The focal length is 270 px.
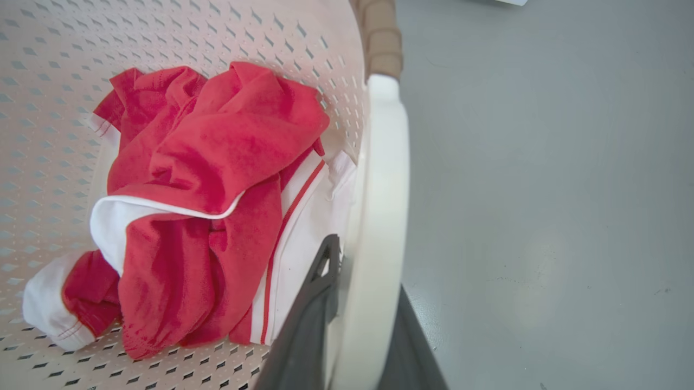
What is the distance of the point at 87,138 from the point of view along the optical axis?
21.0 centimetres
